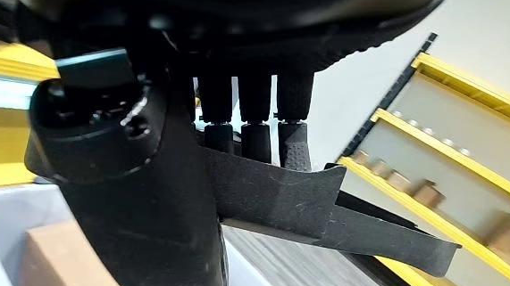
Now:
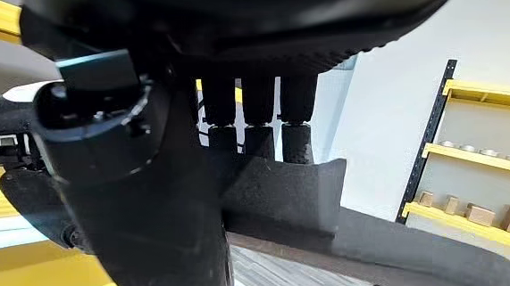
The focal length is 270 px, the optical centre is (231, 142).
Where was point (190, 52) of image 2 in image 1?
on the gripper
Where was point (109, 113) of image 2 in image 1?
on the gripper
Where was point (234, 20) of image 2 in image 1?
on the gripper
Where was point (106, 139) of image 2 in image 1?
on the gripper
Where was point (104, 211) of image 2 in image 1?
on the gripper
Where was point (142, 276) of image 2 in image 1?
on the gripper
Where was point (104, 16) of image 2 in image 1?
on the gripper
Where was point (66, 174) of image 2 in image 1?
on the gripper
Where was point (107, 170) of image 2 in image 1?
on the gripper
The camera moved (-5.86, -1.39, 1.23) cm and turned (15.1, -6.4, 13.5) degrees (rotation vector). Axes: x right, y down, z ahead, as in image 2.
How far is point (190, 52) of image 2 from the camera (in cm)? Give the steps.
Match in image 1: it moves with the camera, so can't triangulate
Depth by eye: about 6.0 cm
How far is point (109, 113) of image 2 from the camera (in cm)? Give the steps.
Match in image 1: it moves with the camera, so can't triangulate
Depth by eye: about 5.7 cm
